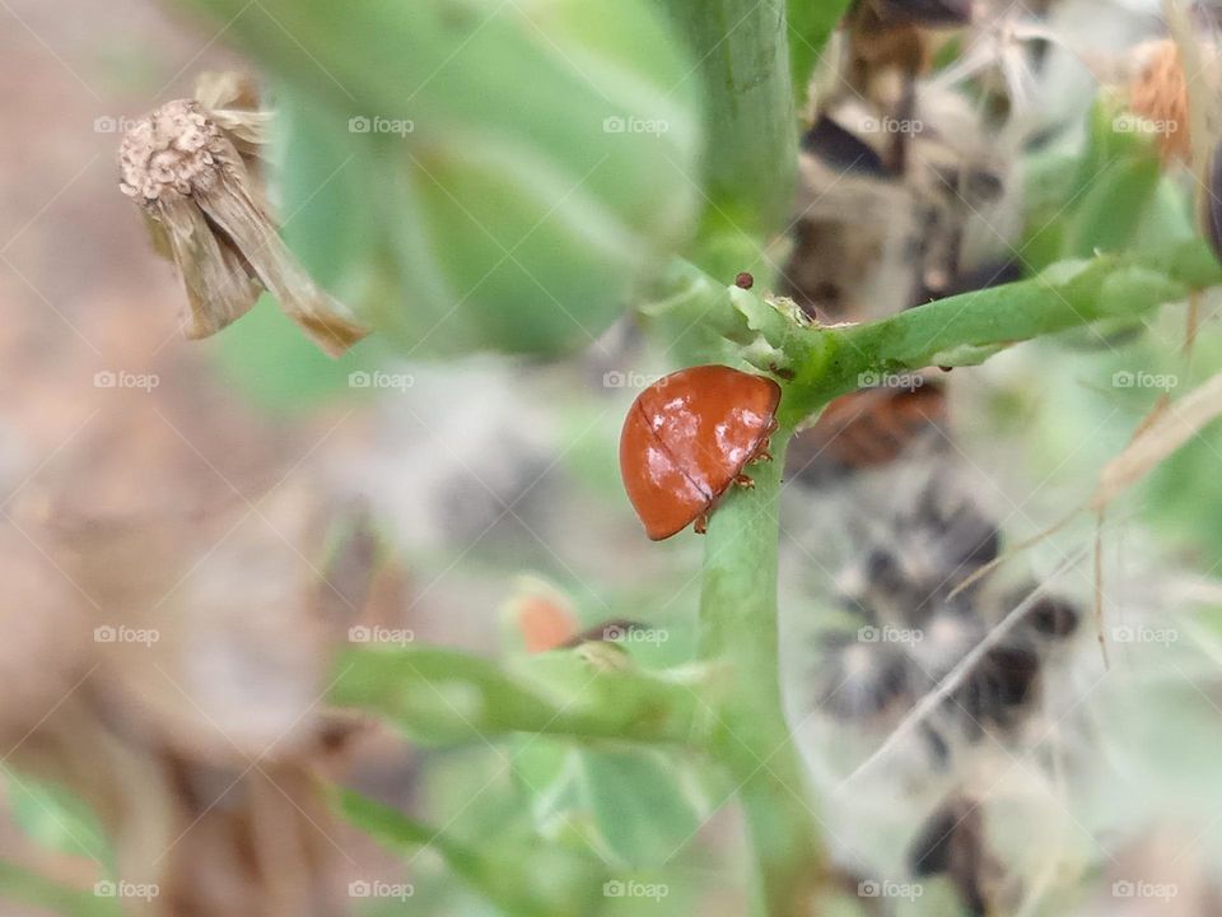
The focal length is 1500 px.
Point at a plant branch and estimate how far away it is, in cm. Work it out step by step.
Pixel: (917, 327)
Opposite edges: (662, 338), (1217, 282)
Size in the image = sqrt((1217 - 662)^2 + (338 - 282)^2) = 558 px
True size: about 1.4 cm
Distance = focal length * true size / size in the image = 1500 * 1.4 / 558 = 3.8 cm
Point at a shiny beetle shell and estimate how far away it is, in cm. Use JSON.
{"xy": [693, 443], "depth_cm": 3.9}
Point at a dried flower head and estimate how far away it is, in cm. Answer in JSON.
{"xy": [222, 214], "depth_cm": 3.9}
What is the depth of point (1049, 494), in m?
0.04
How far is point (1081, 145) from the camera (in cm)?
4.4
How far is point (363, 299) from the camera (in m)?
0.04
